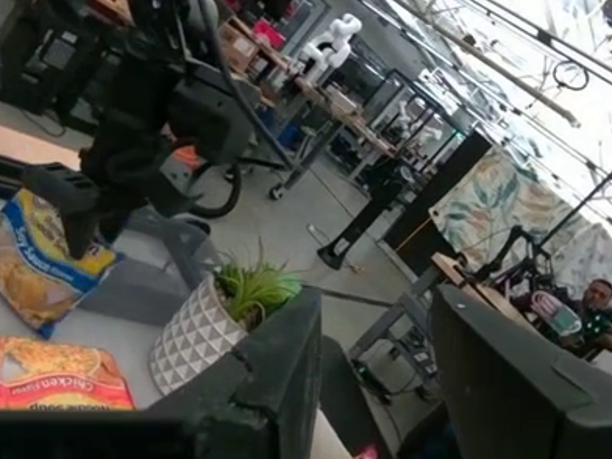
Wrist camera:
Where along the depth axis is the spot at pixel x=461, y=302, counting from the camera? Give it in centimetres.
About 9.4 cm from the camera.
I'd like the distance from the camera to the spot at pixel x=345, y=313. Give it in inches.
Roughly 136.1 in from the viewpoint.
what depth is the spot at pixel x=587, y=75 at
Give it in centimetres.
Around 441.3 cm.
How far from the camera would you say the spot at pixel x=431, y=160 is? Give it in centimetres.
Looks like 482.2 cm.
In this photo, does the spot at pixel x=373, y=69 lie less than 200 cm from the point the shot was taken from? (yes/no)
No
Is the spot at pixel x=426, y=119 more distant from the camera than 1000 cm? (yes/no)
No
